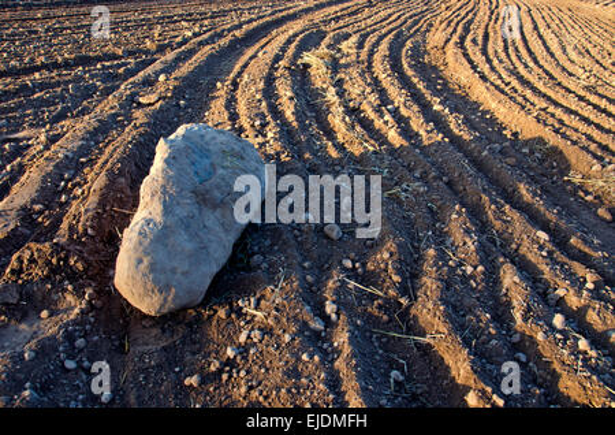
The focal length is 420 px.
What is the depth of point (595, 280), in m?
3.135
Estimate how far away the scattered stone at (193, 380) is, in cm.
256.1
